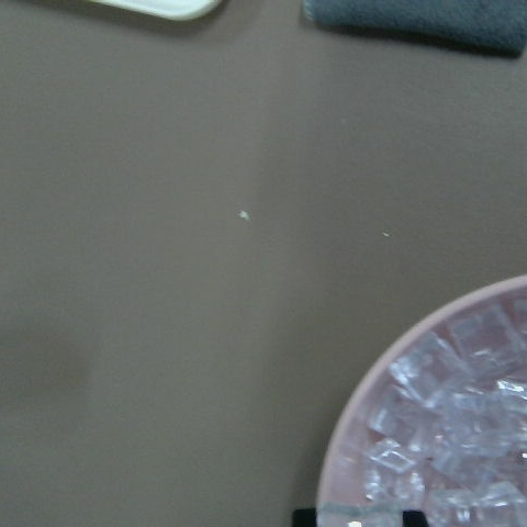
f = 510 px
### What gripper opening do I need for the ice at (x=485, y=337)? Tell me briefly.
Width-wise, the ice at (x=485, y=337) comes in at 2.7 cm.

